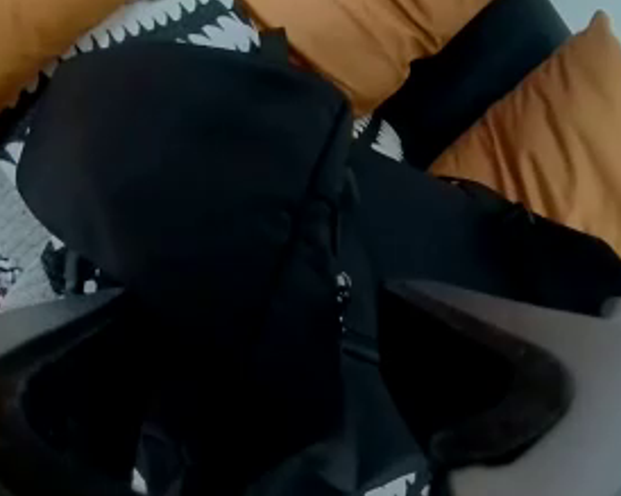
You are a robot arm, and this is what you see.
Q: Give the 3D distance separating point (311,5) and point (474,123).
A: 11.2 inches
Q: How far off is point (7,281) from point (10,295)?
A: 0.3 inches
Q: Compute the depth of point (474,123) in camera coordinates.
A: 17.3 inches
